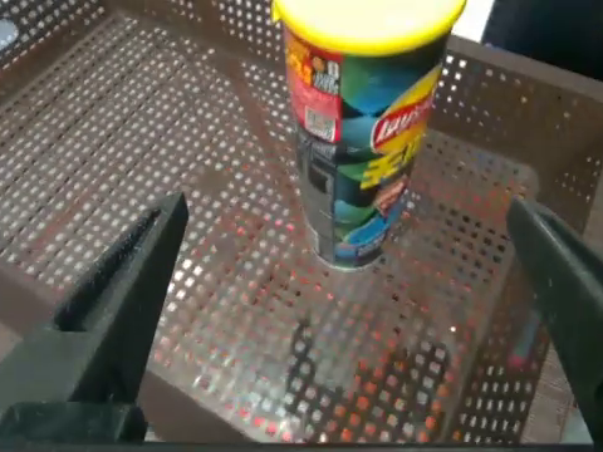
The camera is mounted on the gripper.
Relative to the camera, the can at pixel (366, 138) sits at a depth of 7.6 inches.
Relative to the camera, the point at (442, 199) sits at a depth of 13.6 inches.
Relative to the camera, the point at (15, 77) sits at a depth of 16.2 inches.
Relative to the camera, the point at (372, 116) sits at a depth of 7.1 inches.
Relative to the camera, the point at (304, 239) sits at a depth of 13.2 inches.
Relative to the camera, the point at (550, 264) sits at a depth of 4.1 inches.
